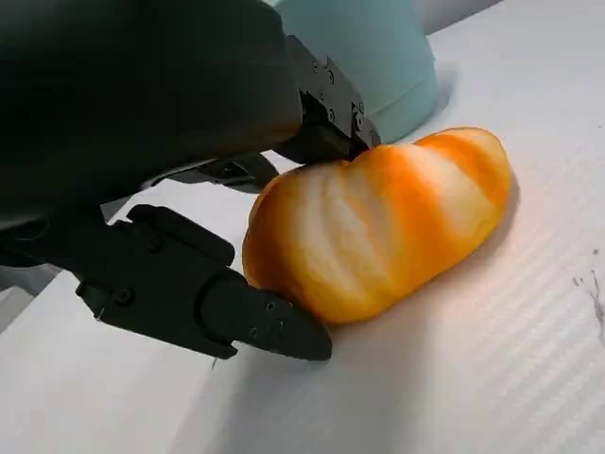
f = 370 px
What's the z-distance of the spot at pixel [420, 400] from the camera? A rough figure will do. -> From where the picture was taken, the spot at pixel [420, 400] is about 10 cm away.
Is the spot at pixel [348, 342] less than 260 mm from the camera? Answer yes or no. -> yes
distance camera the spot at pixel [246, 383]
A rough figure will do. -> From where the picture was taken, the spot at pixel [246, 383] is about 14 cm away.
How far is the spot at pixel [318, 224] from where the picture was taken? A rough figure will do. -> The spot at pixel [318, 224] is at a depth of 12 cm.
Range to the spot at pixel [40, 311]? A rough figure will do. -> The spot at pixel [40, 311] lies at roughly 40 cm from the camera.
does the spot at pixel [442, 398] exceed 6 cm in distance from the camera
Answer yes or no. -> yes
